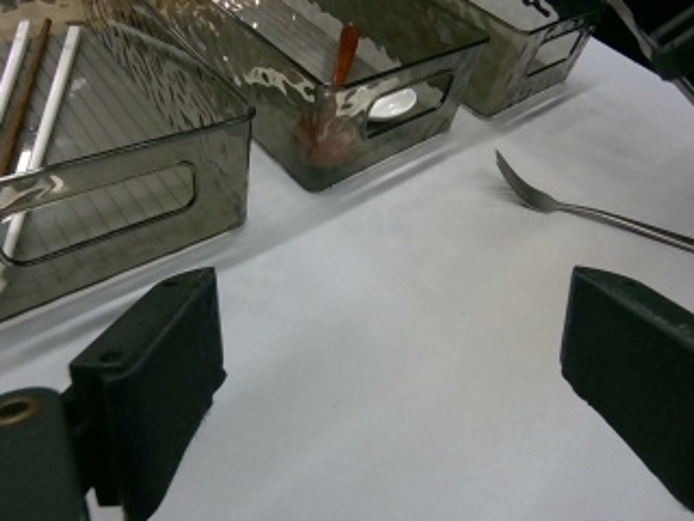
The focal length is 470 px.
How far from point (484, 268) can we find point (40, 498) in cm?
27.0

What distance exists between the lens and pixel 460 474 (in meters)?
0.209

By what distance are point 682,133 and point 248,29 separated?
422 millimetres

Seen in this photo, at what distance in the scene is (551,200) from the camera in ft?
1.103

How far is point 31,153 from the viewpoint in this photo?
280 millimetres

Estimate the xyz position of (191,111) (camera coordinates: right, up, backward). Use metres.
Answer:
(-0.092, 0.088, -0.281)

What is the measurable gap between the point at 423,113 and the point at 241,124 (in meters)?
0.157

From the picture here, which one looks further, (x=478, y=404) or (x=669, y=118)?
(x=669, y=118)

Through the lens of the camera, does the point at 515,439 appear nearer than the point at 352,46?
Yes

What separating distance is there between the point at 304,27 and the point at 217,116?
0.236 m

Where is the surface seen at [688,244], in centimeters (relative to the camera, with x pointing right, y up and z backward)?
(25.1, 1.2, -33.8)

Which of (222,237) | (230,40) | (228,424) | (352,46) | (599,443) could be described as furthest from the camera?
(352,46)

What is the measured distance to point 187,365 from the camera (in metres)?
0.080

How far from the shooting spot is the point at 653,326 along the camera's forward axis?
0.246 ft

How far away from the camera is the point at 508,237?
0.312m

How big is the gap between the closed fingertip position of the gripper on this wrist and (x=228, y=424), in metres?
0.129

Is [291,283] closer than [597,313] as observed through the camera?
No

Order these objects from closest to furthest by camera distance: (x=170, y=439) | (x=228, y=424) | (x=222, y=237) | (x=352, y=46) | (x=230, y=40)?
1. (x=170, y=439)
2. (x=228, y=424)
3. (x=222, y=237)
4. (x=230, y=40)
5. (x=352, y=46)

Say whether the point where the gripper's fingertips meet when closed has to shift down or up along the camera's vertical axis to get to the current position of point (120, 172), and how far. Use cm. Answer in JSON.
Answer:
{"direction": "up", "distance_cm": 4.4}

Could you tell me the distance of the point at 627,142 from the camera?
1.372 ft

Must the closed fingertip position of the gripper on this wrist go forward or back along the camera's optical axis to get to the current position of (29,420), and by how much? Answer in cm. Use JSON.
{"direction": "back", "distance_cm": 5.4}

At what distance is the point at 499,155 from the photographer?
35.4 centimetres

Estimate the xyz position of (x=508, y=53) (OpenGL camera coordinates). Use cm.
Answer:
(12.3, 15.8, -35.5)

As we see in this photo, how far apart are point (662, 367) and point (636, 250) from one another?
11.76 inches

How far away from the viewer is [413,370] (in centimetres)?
23.8

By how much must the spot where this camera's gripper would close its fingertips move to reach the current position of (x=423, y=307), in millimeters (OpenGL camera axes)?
(32, -19, -151)

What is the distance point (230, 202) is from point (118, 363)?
198 millimetres
